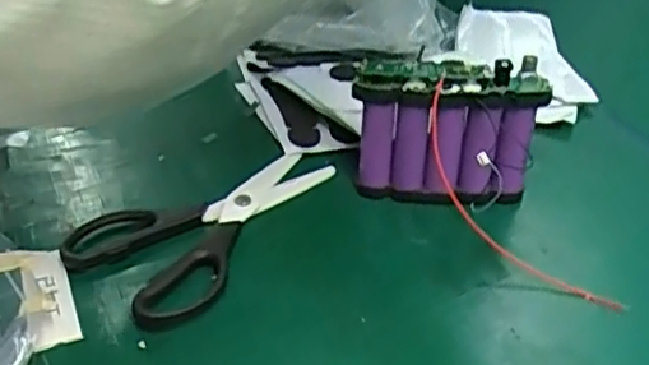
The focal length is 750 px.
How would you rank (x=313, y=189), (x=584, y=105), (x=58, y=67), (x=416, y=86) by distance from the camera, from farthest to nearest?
(x=584, y=105)
(x=313, y=189)
(x=416, y=86)
(x=58, y=67)

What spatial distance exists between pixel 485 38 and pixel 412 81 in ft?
0.671

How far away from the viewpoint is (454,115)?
463 mm

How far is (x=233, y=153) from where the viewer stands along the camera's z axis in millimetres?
590

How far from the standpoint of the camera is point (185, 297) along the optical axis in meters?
0.413

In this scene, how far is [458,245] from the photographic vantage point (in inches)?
18.94

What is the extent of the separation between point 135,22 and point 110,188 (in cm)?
20.6

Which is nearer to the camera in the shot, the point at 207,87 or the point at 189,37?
the point at 189,37

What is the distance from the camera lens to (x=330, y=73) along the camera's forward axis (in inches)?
23.35

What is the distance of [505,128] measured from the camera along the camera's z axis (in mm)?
475

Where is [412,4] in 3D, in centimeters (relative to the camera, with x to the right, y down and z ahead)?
(6.8, -13.9, 60.0)

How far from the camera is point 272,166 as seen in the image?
52.3cm

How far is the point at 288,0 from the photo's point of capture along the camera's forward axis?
390mm

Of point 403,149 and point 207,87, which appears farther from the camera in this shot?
point 207,87

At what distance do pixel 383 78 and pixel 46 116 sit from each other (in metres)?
0.201

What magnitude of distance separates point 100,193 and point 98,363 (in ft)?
0.492

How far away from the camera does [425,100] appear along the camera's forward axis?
18.43 inches

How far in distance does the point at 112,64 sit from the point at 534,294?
27.2 cm

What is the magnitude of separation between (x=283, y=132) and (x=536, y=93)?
0.607 ft

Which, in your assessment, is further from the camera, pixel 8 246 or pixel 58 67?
pixel 8 246

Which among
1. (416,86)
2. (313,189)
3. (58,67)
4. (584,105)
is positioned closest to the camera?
(58,67)

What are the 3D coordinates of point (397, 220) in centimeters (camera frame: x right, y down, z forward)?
(4.8, 2.5, 49.8)

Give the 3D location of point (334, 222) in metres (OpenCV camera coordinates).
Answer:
(0.007, 0.027, 0.500)
